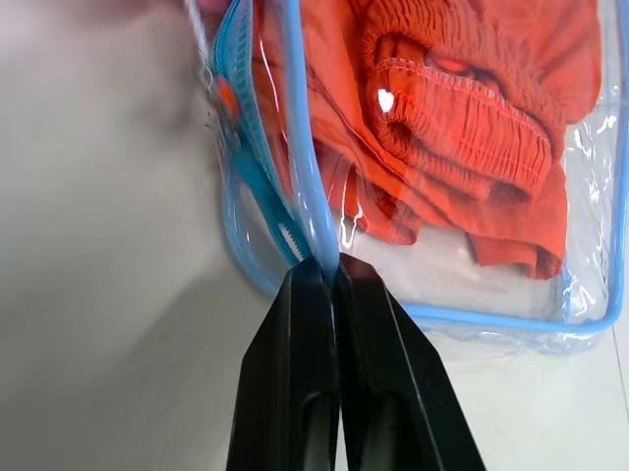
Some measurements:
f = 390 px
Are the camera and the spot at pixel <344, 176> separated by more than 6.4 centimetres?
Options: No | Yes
Yes

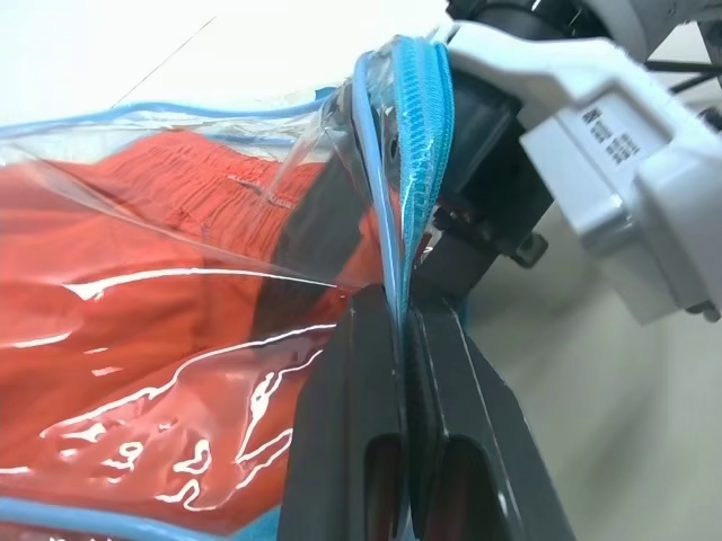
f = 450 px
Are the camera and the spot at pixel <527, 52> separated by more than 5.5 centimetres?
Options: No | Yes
Yes

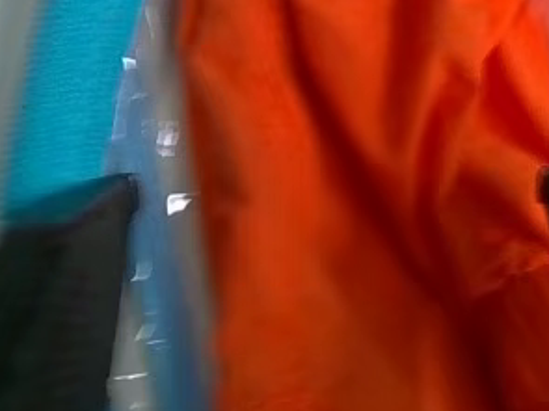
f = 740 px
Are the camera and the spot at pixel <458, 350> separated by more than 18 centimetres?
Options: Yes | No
No

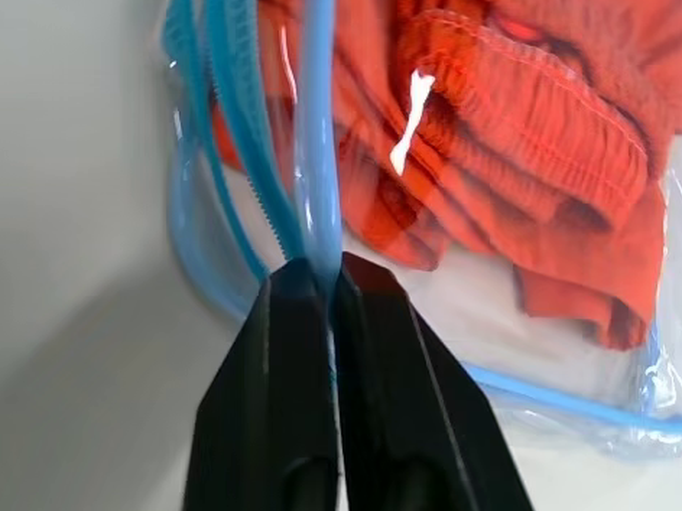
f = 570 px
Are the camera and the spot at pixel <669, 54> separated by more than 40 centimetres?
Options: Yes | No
No

